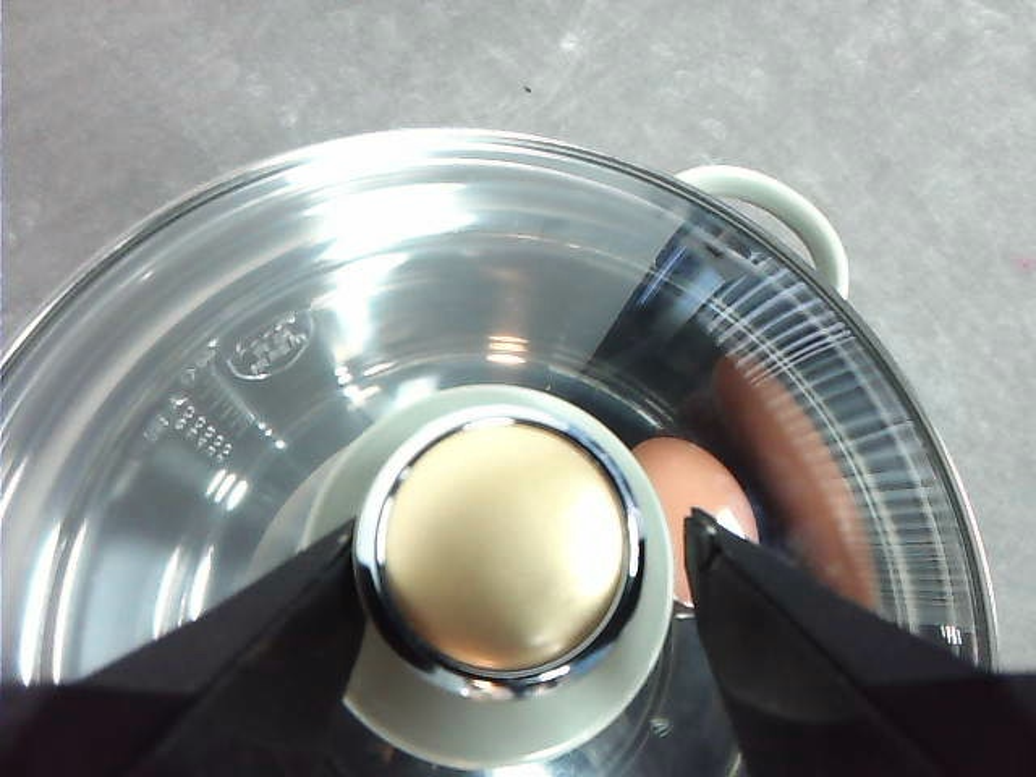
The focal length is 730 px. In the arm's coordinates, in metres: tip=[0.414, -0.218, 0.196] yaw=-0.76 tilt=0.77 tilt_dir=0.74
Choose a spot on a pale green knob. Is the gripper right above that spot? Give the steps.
Pale green knob: pixel (505, 543)
Going straight down, the gripper lands at: (529, 537)
Offset right in the image ~ -0.006 m
Offset up in the image ~ -0.004 m
Image right, in the arm's axes = (cos(yaw), sin(yaw)) = (cos(-0.76), sin(-0.76)) = (0.725, -0.689)
Image up, in the arm's axes = (-sin(yaw), cos(yaw)) = (0.689, 0.725)
Move = offset right * image right + offset up * image up = -0.006 * (0.725, -0.689) + (-0.004) * (0.689, 0.725) = (-0.007, 0.001) m
Target = tip + move = (0.414, -0.218) + (-0.007, 0.001) = (0.407, -0.217) m
Distance to move = sqrt((-0.007)**2 + 0.001**2) = 0.007 m
Lined up (within 0.02 m)? 0.007 < 0.02, so yes
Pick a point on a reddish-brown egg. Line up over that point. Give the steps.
Reddish-brown egg: pixel (700, 488)
Going straight down, the gripper lands at: (529, 537)
Offset right in the image ~ 0.063 m
Offset up in the image ~ 0.039 m
Image right, in the arm's axes = (cos(yaw), sin(yaw)) = (cos(-0.76), sin(-0.76)) = (0.725, -0.689)
Image up, in the arm's axes = (-sin(yaw), cos(yaw)) = (0.689, 0.725)
Move = offset right * image right + offset up * image up = 0.063 * (0.725, -0.689) + 0.039 * (0.689, 0.725) = (0.073, -0.015) m
Target = tip + move = (0.414, -0.218) + (0.073, -0.015) = (0.487, -0.233) m
Distance to move = sqrt(0.073**2 + (-0.015)**2) = 0.075 m
Already lined up (within 0.02 m)? 0.075 >= 0.02, so no
